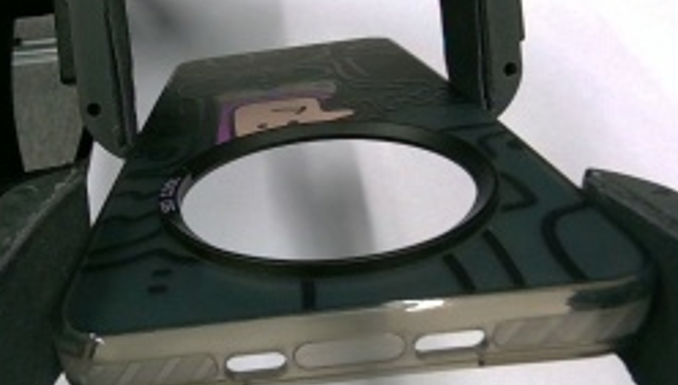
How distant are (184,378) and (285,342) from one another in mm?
13

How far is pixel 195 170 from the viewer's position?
0.369 ft

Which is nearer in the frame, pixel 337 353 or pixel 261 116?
pixel 337 353

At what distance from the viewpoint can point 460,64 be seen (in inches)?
5.98

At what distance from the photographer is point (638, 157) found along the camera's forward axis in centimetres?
25.7

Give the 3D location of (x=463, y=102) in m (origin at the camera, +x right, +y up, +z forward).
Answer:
(0.029, 0.022, 0.146)

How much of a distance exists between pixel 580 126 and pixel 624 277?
0.681 ft

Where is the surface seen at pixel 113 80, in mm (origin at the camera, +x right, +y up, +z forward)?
(-51, 25, 128)

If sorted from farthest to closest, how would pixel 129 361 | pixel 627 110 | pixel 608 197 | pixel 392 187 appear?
pixel 627 110, pixel 392 187, pixel 608 197, pixel 129 361

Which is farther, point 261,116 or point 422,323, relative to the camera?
point 261,116

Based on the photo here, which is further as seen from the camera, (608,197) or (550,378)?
(550,378)

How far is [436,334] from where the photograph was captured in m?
0.07

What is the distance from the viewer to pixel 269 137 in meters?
0.13

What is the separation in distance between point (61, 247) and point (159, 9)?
0.918 ft

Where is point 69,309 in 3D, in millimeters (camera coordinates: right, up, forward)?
(-34, -15, 72)

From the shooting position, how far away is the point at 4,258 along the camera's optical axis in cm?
6.5

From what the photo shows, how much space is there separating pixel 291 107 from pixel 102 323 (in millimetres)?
88

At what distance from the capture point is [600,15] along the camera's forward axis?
0.33 metres

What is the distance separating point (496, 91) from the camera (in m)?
0.14

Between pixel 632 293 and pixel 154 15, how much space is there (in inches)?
12.05

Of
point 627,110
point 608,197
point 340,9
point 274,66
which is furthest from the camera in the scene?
point 340,9

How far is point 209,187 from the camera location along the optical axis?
24.1 centimetres

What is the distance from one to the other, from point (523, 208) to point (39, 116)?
1293 millimetres
